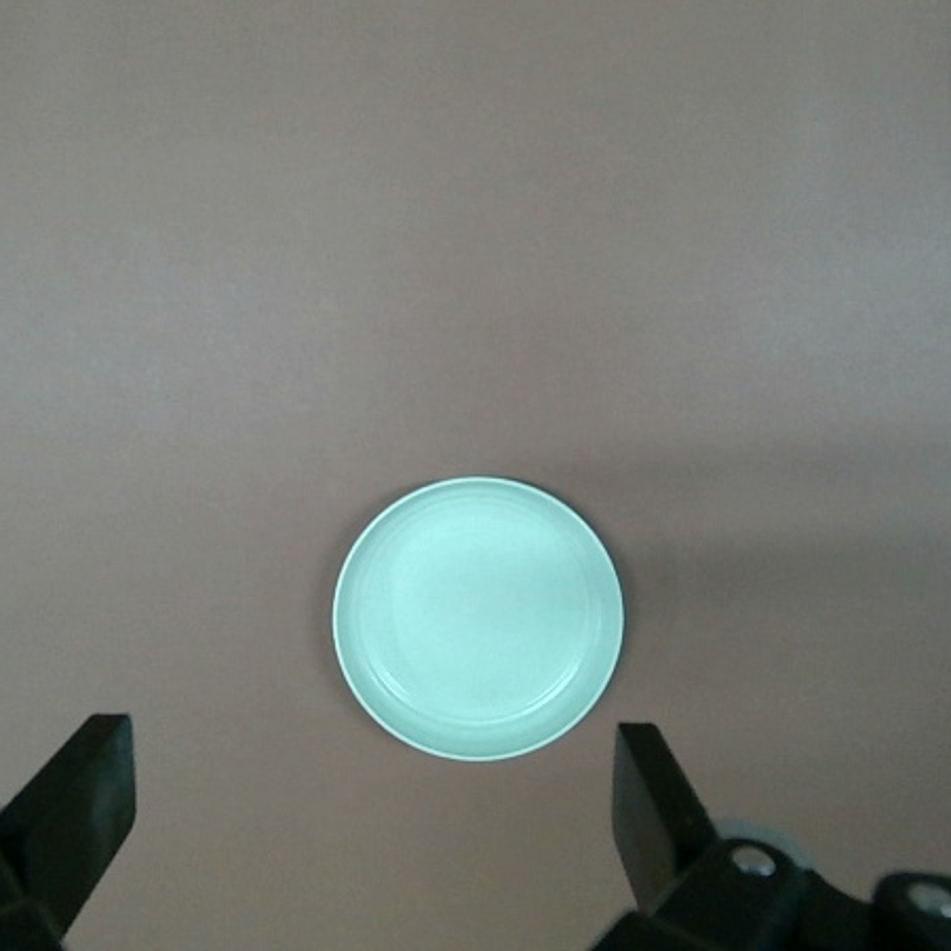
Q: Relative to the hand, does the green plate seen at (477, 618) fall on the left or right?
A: Hmm, right.
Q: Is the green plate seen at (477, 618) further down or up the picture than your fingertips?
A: The green plate seen at (477, 618) is further up in the picture.
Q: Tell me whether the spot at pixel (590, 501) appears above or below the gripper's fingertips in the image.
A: The spot at pixel (590, 501) appears above the gripper's fingertips in the image.
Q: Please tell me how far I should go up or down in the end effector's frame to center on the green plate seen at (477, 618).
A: It's 9.2cm down.
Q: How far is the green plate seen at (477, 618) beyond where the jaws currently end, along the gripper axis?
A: 41.3cm from the fingertips.
